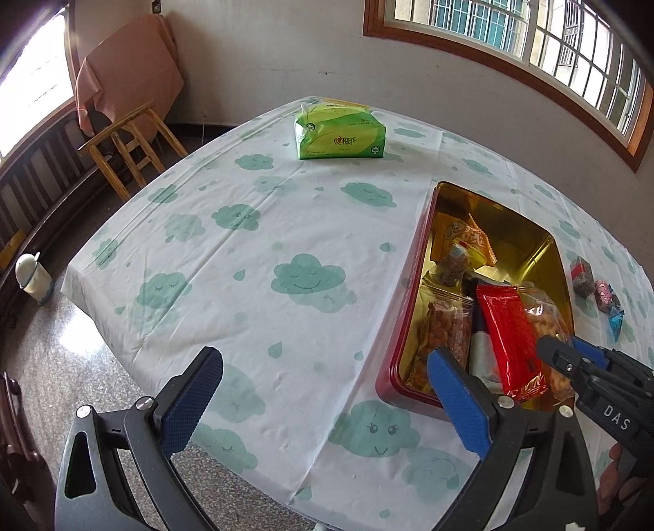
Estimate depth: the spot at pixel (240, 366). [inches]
7.2 in

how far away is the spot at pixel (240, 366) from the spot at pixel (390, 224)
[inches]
8.5 in

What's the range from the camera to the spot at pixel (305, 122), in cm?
32.8 cm

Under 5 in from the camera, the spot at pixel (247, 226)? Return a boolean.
false

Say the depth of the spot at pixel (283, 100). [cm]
124.6 cm

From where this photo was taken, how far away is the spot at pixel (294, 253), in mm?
250 mm

